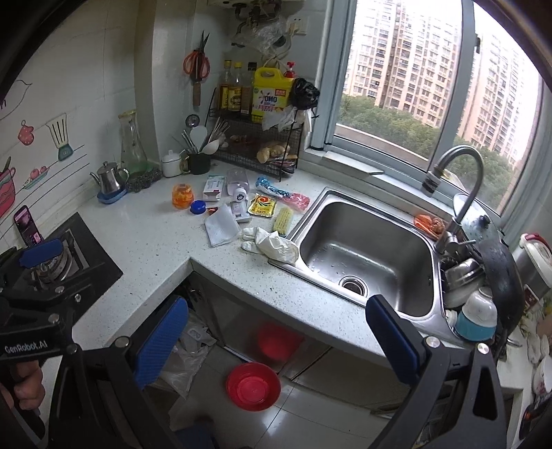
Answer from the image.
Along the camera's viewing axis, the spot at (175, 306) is 9.1 centimetres out.
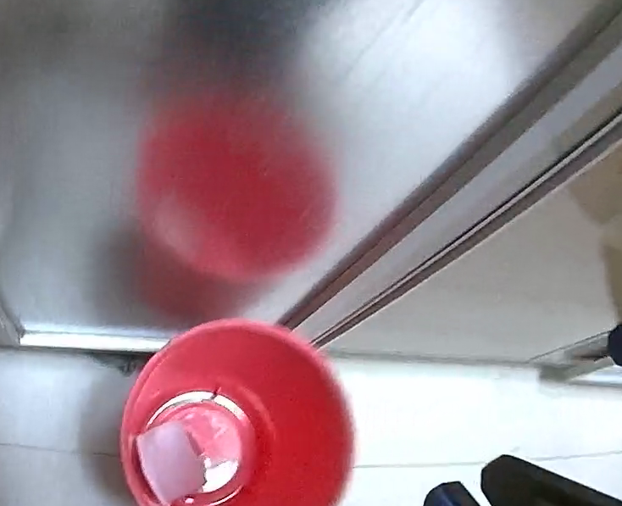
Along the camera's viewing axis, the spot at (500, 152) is 26.4 centimetres out.
